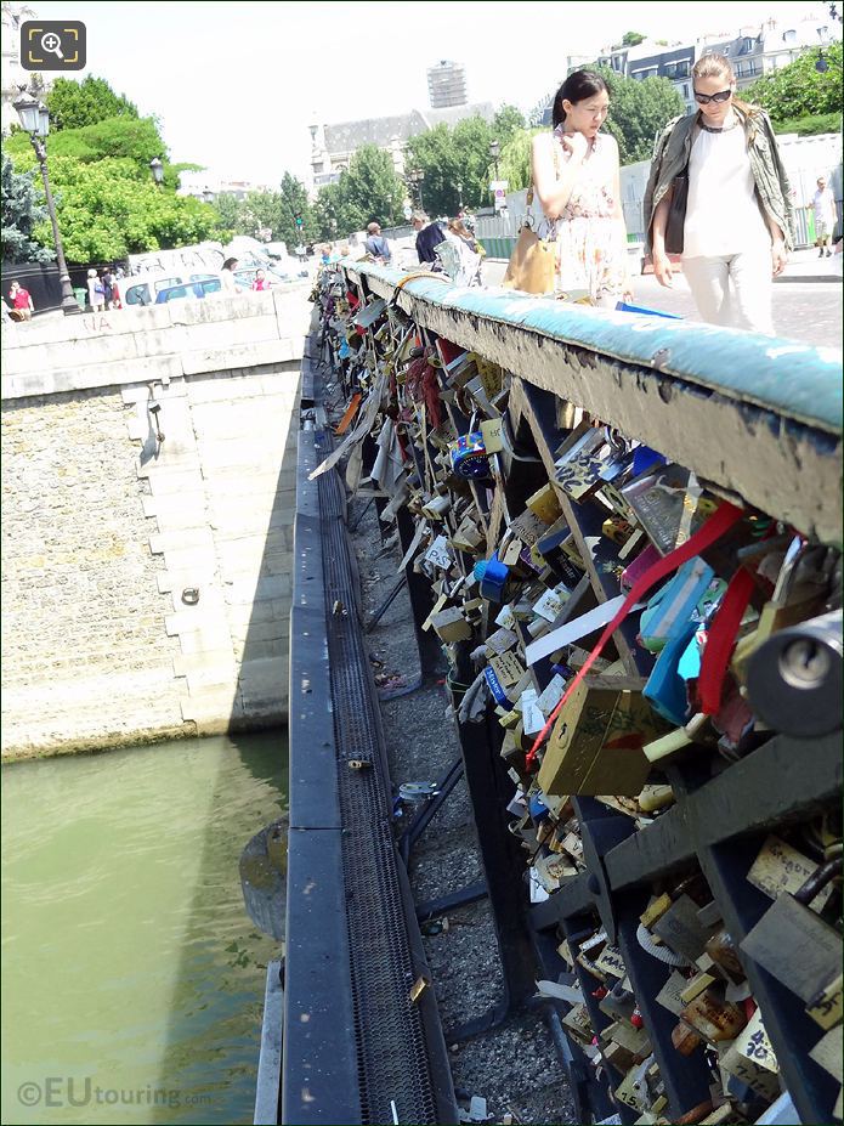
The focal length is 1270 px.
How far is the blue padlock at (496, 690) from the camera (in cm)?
264.3
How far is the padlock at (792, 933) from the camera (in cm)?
121.4
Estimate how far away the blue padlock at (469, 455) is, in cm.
288.5
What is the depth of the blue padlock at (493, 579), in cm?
253.5
